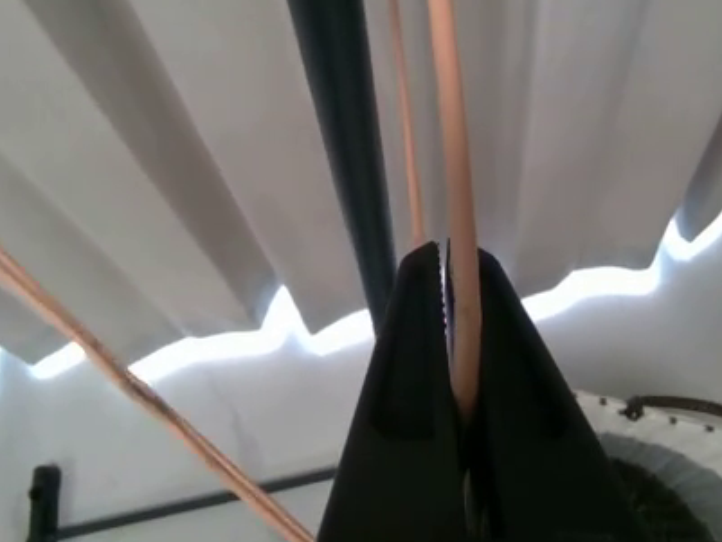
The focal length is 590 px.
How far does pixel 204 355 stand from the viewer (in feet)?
3.997

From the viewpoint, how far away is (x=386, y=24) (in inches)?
24.41

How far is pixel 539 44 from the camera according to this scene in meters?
0.690

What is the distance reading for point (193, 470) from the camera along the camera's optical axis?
1127mm

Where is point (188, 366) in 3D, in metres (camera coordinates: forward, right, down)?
(1.216, -0.350, 0.194)

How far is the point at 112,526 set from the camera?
3.607 ft

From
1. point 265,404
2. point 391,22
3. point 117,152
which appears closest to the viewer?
point 391,22

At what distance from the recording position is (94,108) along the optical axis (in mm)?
684

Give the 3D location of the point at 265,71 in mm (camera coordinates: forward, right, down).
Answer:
(667, -106, -226)

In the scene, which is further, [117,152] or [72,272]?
[72,272]

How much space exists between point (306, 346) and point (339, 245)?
0.312 meters

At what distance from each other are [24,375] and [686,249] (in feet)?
4.651

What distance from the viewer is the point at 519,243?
105.7 cm

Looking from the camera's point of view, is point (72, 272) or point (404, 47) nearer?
point (404, 47)

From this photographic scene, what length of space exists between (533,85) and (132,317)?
31.59 inches

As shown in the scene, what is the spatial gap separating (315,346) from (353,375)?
0.335 ft

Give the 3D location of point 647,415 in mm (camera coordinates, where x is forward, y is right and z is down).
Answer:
(637, 322, 162)

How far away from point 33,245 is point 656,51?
2.987ft

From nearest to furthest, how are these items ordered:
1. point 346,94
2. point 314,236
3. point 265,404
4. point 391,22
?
point 346,94 < point 391,22 < point 314,236 < point 265,404

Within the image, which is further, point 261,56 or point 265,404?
point 265,404

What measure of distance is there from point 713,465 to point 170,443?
0.932m

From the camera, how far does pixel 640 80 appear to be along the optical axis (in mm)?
768

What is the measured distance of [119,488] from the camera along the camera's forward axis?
1.130m
